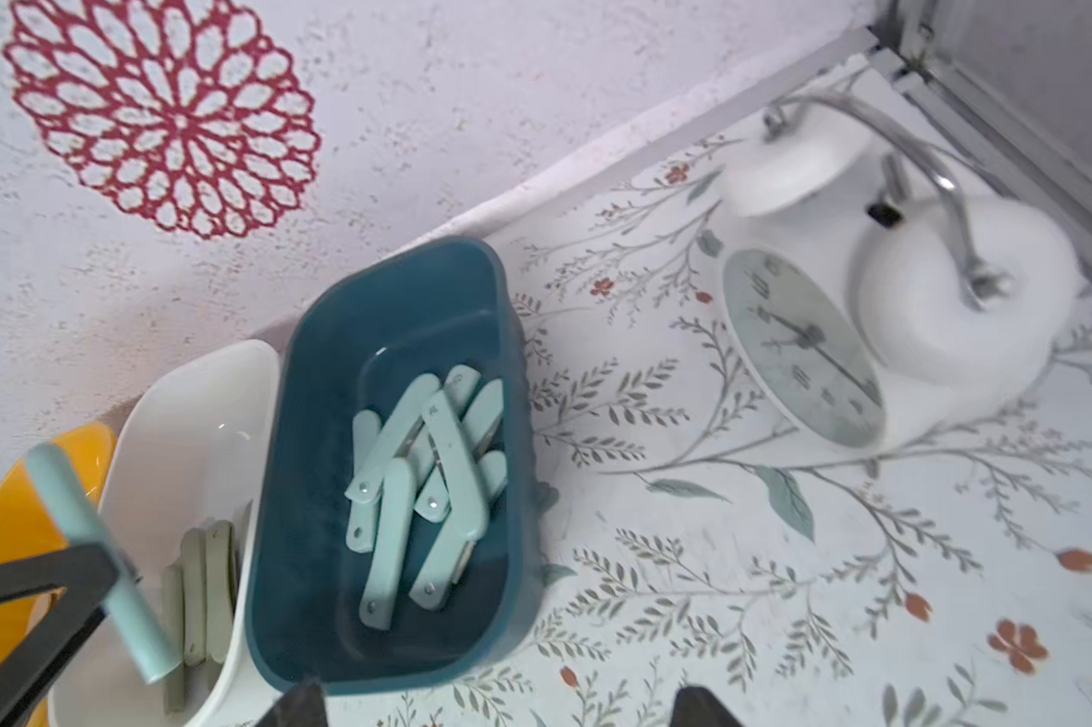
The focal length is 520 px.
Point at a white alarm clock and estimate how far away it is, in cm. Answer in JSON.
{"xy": [897, 296], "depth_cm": 14.7}
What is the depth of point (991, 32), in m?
0.306
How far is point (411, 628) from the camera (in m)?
0.309
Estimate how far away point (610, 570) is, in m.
0.276
